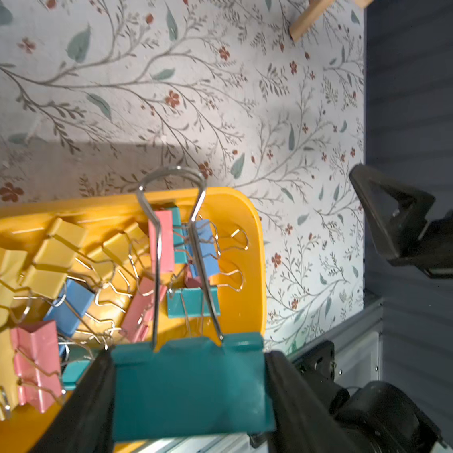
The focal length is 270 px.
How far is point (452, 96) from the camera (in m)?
0.456
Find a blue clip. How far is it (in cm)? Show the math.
Pixel: (214, 398)
Edge pixels: (115, 392), (265, 381)
Apparent span = √((265 − 115)² + (392 − 381)²) = 150 px
Physical span ≈ 4.4 cm
Distance = focal length × physical span / apparent span = 270 × 4.4 / 150 = 7.9 cm
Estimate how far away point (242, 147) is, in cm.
32.3
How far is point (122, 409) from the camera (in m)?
0.079
